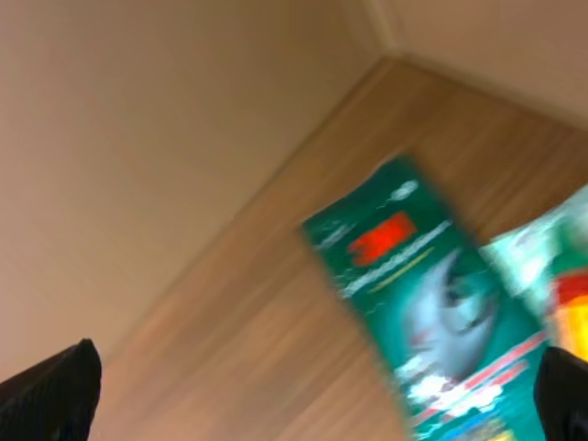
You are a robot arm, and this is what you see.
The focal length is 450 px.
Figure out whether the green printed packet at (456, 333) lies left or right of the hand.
right
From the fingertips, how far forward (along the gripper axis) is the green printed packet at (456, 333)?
about 22.7 centimetres
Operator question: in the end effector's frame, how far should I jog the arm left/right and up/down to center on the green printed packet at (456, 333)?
11.5 centimetres to the right, 18.6 centimetres down
